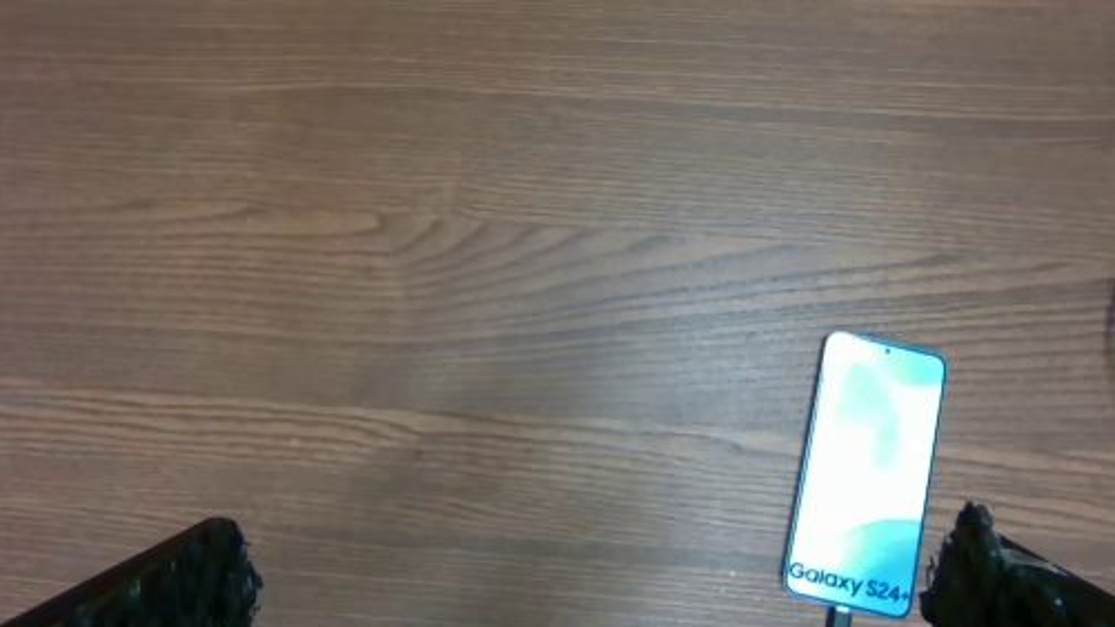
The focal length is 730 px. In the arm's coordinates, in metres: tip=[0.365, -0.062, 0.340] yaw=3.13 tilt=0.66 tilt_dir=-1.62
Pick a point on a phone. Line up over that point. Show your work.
Phone: pixel (862, 490)
Where the gripper would land: (581, 480)
Gap right in the picture ≈ 0.166 m
Gap up in the picture ≈ -0.004 m
Picture right, in the arm's axes = (cos(yaw), sin(yaw)) = (cos(3.13), sin(3.13)) = (-1.000, 0.012)
Picture up, in the arm's axes = (-sin(yaw), cos(yaw)) = (-0.012, -1.000)
Move = gap right × picture right + gap up × picture up = 0.166 × (-1.000, 0.012) + (-0.004) × (-0.012, -1.000) = (-0.166, 0.006) m
New position = tip + move = (0.365, -0.062) + (-0.166, 0.006) = (0.199, -0.056) m
Length of the move = √((-0.166)² + 0.006²) = 0.166 m
Lined up before the move (within 0.02 m)? 0.166 ≥ 0.02, so no
